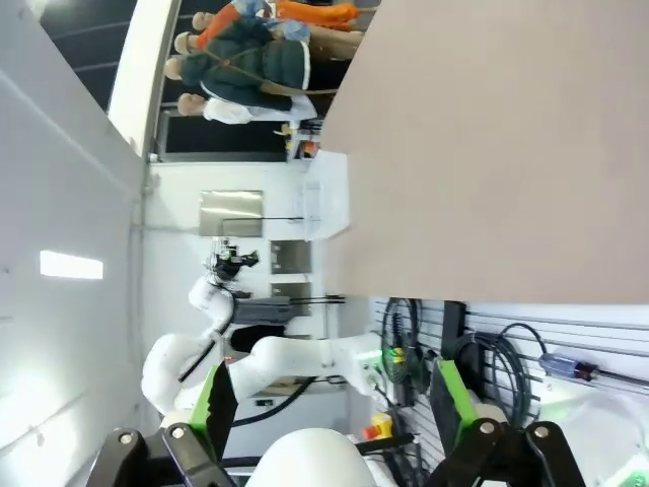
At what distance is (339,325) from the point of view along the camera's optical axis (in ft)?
13.858

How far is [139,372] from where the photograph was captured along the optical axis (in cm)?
371.1

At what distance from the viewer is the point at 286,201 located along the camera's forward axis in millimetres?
4284

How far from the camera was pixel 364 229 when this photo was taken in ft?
2.709

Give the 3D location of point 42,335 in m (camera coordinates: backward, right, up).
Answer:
(-1.870, -1.864, -0.522)

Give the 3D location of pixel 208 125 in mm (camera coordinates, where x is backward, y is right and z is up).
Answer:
(-4180, -1441, 1605)

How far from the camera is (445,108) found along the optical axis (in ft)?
1.470

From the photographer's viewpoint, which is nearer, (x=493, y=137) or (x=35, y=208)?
(x=493, y=137)

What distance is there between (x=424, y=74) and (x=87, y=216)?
118.43 inches

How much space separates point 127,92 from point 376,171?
4.139 m

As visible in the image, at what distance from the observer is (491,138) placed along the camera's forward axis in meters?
0.362

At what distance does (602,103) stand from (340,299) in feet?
13.050

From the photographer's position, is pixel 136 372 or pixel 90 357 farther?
pixel 136 372

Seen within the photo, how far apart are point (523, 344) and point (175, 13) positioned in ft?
17.589

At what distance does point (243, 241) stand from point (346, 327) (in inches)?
59.36

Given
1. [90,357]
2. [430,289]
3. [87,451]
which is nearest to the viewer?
[430,289]

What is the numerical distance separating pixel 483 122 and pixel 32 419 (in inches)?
102.18

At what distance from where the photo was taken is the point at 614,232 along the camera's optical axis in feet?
0.705

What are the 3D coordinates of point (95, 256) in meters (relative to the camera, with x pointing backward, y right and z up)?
(-2.795, -2.014, -0.002)

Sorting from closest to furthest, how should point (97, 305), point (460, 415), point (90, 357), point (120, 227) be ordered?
point (460, 415) < point (90, 357) < point (97, 305) < point (120, 227)

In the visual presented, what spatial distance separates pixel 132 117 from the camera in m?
3.613

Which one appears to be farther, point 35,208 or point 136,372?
point 136,372

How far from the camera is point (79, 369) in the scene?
2357mm
